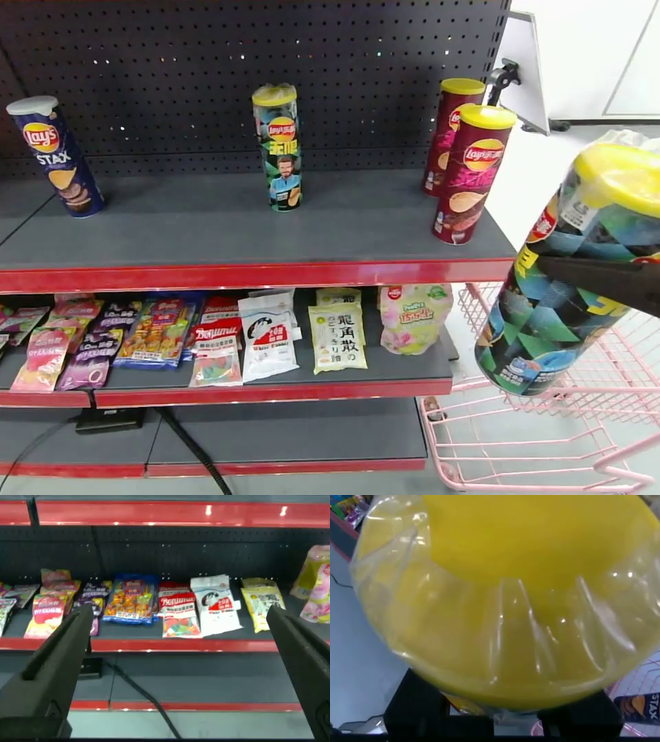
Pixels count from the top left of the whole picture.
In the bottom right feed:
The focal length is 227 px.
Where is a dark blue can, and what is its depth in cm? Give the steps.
Location: (658, 705)
Endpoints: (652, 693), (652, 724)
Apparent span = 724 − 693 = 31 px
Real span ≈ 6.1 cm
Depth = focal length × real span ÷ apparent span = 227 × 6.1 ÷ 31 = 44.7 cm
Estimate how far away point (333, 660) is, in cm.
134.7
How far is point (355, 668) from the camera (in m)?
1.315
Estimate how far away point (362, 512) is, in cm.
106.2
